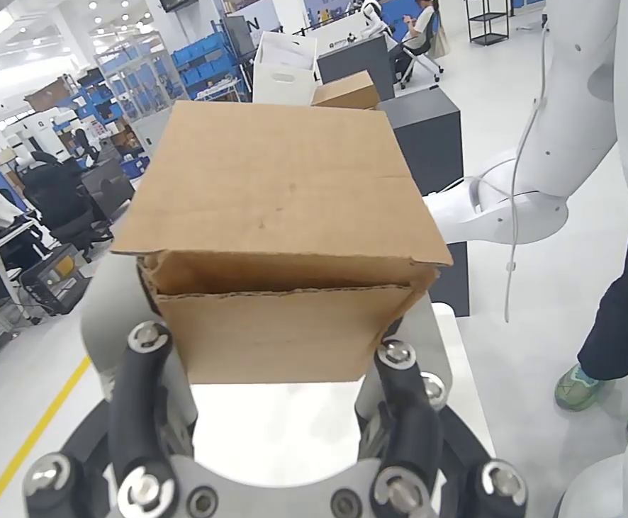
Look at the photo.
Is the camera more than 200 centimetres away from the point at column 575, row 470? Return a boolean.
false

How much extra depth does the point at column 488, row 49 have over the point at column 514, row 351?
389.1 centimetres

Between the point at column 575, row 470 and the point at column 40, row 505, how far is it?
139.7 centimetres

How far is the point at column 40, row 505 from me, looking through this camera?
5.8 centimetres

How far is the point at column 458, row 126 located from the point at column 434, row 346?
115.0 centimetres

